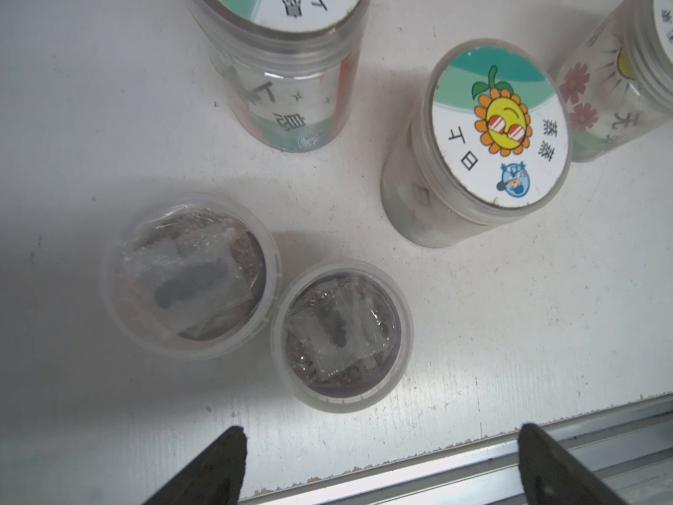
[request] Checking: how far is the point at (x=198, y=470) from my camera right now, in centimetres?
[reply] Roughly 7.4 centimetres from the viewpoint.
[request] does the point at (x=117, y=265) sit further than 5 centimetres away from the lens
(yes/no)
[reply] Yes
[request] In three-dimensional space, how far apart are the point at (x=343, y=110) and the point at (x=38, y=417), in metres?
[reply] roughly 0.239 metres
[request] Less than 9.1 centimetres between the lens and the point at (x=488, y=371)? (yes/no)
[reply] No
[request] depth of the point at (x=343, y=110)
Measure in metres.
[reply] 0.189 metres or so.
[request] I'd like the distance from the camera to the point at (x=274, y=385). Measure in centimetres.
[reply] Maybe 18.5 centimetres.
